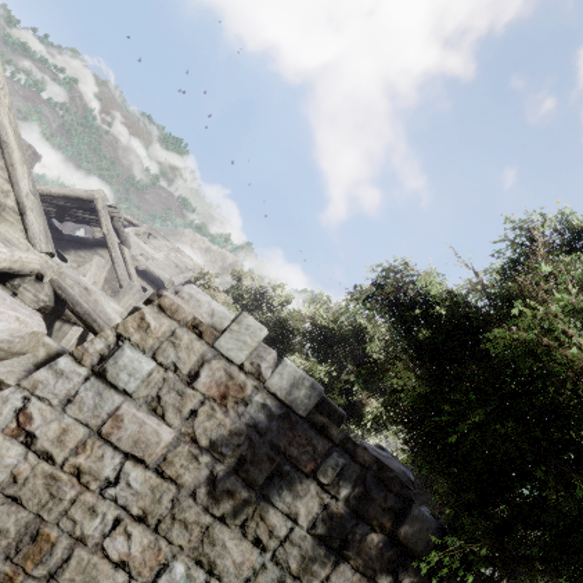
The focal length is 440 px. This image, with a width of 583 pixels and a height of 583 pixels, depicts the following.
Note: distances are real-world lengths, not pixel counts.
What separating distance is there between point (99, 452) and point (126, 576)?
1137mm

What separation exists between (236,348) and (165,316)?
739 mm

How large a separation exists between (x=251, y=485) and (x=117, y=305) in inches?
359

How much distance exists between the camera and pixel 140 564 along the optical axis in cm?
375

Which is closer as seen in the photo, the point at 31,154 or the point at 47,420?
the point at 47,420

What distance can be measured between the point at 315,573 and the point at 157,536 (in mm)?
1571

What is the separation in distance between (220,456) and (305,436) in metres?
0.85

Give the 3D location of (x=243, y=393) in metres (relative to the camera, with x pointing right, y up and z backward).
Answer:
(-0.48, -1.03, -4.26)

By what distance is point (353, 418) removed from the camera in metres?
16.3

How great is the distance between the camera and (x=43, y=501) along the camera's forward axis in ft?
12.1

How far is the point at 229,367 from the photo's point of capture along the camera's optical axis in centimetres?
428

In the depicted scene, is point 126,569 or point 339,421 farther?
point 339,421

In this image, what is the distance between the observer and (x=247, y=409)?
13.9ft

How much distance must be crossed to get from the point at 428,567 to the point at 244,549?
5.72 ft

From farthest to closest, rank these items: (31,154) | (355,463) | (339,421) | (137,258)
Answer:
(31,154) → (137,258) → (339,421) → (355,463)

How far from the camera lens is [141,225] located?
102 ft

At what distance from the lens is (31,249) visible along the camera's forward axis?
814 centimetres

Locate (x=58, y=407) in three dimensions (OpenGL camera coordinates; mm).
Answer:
(-2084, -1063, -3871)

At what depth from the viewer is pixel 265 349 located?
4478 millimetres

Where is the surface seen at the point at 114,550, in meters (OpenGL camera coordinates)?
(-1.59, -2.33, -3.72)

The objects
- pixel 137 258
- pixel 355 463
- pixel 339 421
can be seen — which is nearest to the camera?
pixel 355 463

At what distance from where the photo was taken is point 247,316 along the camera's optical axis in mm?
4378

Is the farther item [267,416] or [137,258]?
[137,258]
